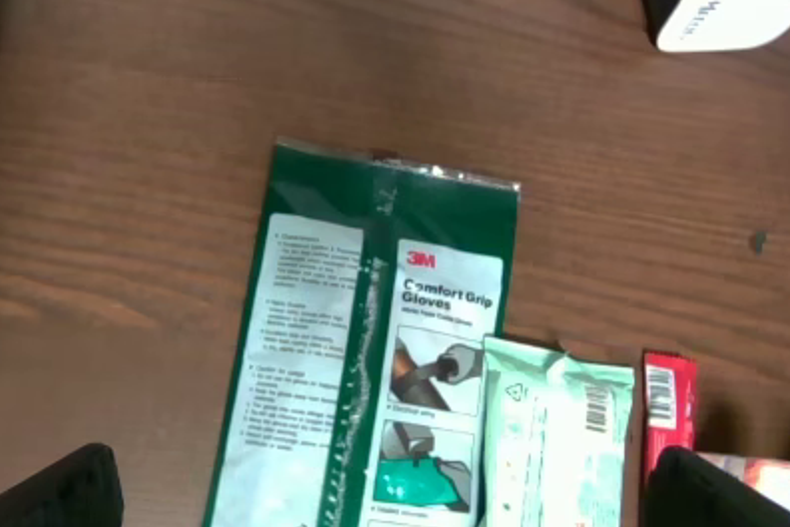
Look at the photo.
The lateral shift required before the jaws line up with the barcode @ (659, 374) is 155 millimeters right.
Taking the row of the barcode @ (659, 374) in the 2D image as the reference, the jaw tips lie below it.
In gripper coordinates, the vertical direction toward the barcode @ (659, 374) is down.
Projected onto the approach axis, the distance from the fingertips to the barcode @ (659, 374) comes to 219 millimeters.
